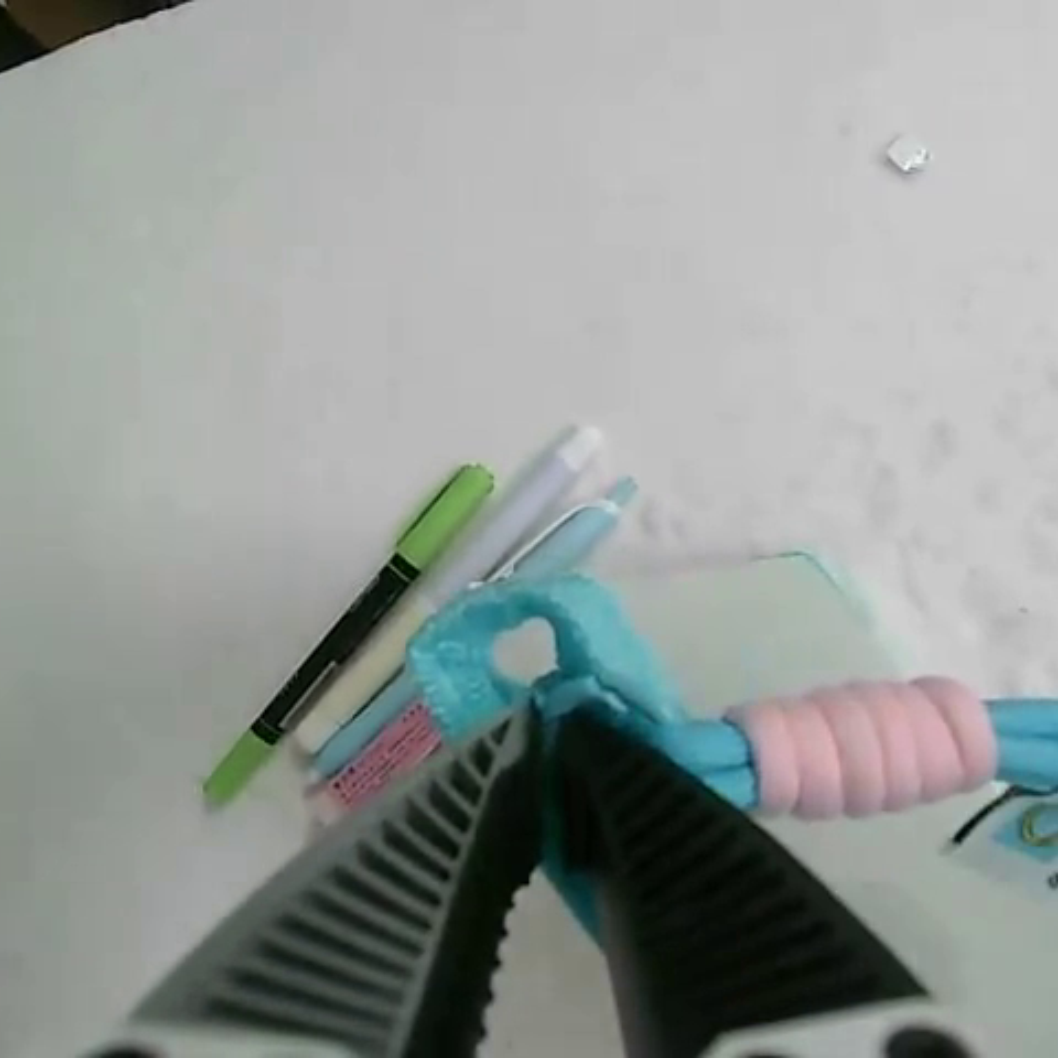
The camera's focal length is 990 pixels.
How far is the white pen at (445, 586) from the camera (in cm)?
31.1
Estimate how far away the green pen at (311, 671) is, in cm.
30.6
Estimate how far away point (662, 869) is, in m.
0.097
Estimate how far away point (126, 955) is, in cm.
30.8
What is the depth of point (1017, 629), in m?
0.301
